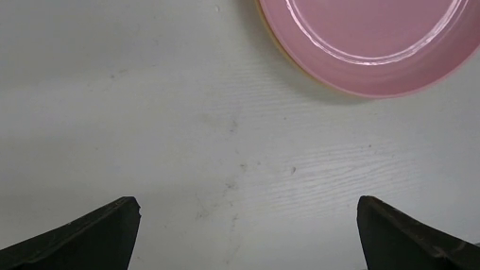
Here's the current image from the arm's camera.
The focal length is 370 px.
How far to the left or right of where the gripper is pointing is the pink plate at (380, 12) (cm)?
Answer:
right: 9.8
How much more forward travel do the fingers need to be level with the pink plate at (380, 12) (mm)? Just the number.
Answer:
184
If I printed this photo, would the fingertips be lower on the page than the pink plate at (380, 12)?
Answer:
yes
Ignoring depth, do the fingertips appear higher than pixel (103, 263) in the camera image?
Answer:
yes
